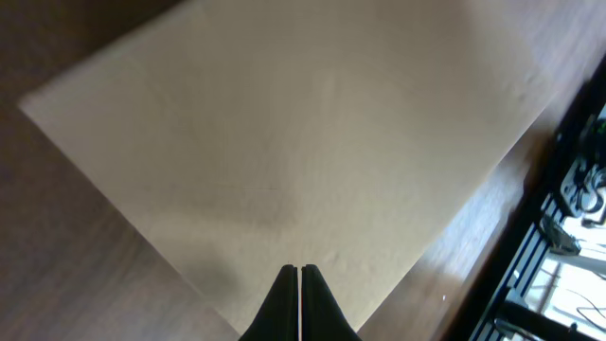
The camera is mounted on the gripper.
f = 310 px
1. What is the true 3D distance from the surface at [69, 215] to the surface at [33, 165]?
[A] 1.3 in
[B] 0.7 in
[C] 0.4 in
[A] 1.3 in
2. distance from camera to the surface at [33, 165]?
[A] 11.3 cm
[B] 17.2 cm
[B] 17.2 cm
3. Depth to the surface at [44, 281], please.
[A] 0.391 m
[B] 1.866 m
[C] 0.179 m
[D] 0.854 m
[C] 0.179 m
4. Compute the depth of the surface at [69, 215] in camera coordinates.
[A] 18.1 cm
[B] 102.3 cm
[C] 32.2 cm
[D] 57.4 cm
[A] 18.1 cm
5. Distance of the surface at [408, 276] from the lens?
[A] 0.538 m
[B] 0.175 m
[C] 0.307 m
[C] 0.307 m
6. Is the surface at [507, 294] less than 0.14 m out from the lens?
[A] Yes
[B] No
[B] No
